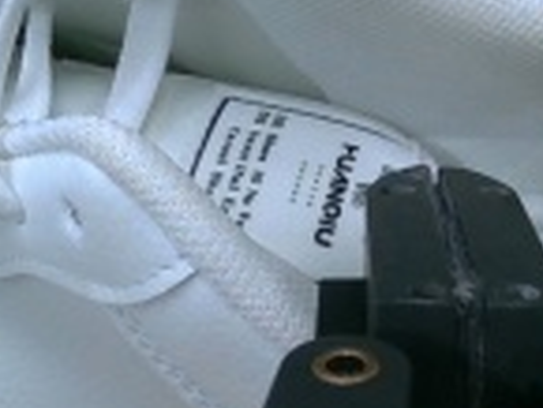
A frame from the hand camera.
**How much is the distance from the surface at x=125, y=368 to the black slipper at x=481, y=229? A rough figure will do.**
not visible

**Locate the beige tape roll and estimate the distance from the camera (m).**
not in view

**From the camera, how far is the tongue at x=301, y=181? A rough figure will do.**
approximately 0.14 m

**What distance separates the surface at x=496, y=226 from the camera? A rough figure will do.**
approximately 0.09 m

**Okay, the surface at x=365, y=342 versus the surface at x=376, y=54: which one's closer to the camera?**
the surface at x=365, y=342

